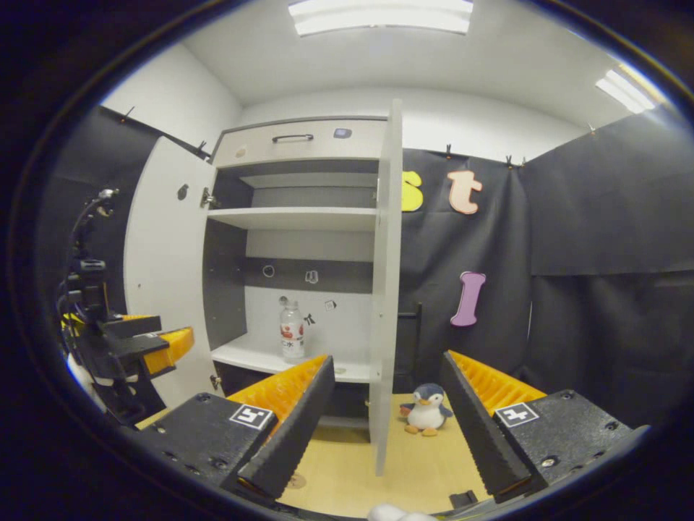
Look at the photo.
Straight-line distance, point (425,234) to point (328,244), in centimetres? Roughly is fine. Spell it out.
forty-eight centimetres
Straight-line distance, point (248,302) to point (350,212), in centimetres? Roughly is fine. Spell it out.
fifty-two centimetres
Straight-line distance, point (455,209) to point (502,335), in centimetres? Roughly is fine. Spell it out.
seventy-five centimetres
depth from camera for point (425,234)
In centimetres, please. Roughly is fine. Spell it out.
ninety-nine centimetres
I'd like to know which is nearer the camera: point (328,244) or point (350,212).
point (350,212)
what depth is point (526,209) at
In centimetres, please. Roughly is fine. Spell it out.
ninety-one centimetres
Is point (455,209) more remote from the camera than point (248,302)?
yes
